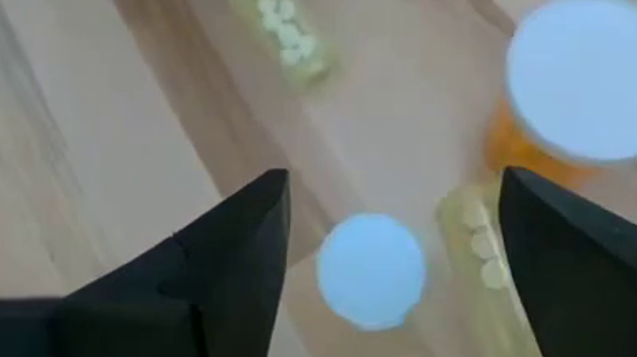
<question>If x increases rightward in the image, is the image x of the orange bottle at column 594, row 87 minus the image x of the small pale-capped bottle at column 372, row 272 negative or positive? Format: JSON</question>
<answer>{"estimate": "positive"}</answer>
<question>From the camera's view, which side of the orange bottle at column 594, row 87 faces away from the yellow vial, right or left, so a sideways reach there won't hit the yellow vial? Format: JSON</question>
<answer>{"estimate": "right"}</answer>
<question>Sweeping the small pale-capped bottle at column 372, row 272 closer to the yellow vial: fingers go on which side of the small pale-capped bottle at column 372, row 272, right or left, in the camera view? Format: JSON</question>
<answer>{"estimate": "left"}</answer>
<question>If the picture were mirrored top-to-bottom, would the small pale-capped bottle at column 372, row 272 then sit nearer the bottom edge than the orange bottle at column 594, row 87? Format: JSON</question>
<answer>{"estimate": "no"}</answer>
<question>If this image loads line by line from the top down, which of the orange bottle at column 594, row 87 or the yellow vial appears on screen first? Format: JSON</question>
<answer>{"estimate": "the orange bottle"}</answer>
